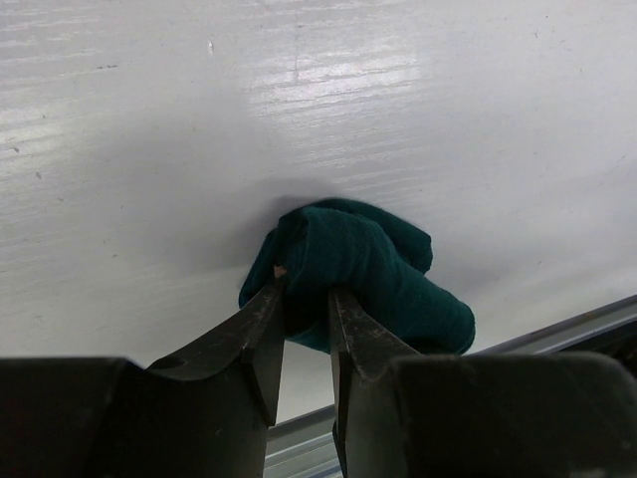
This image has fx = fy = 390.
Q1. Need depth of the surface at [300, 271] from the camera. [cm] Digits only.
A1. 13.3

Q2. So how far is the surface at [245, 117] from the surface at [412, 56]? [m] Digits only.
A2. 0.059

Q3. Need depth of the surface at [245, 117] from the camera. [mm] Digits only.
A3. 122

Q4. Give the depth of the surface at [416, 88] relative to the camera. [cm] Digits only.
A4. 13.6

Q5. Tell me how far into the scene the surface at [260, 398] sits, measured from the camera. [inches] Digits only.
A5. 3.9

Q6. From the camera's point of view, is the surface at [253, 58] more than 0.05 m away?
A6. yes

